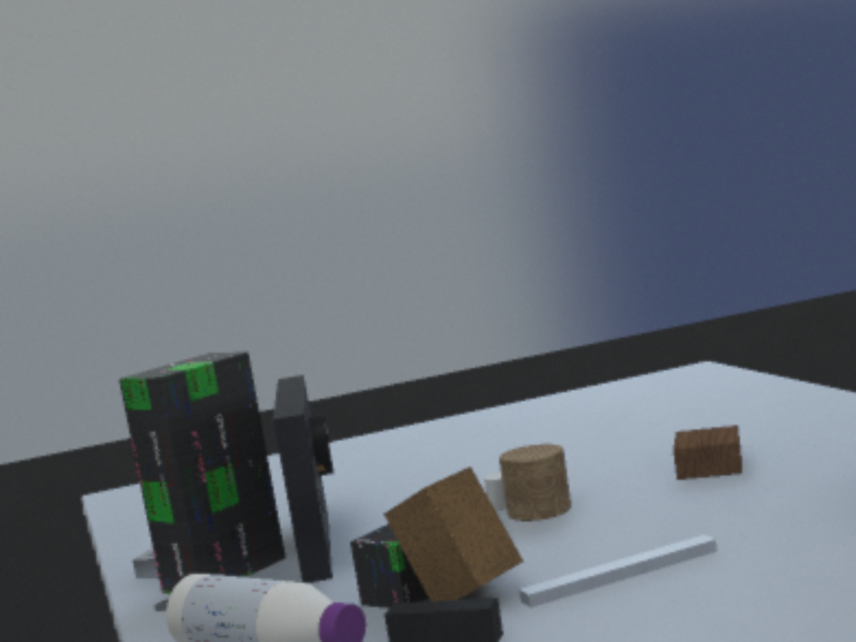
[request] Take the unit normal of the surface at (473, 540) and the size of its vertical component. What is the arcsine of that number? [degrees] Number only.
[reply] 27
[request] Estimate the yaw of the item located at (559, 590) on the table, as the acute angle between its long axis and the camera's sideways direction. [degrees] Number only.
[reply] 22
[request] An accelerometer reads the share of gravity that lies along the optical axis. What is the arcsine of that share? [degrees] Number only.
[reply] 7
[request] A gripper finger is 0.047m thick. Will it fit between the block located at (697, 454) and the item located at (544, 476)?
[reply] Yes
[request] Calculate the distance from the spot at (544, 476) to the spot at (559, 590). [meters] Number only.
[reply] 0.199
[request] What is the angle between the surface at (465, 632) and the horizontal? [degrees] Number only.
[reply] 90
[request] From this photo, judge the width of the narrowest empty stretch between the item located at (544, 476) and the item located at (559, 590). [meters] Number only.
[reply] 0.163
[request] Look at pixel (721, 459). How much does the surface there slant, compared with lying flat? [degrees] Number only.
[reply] 90
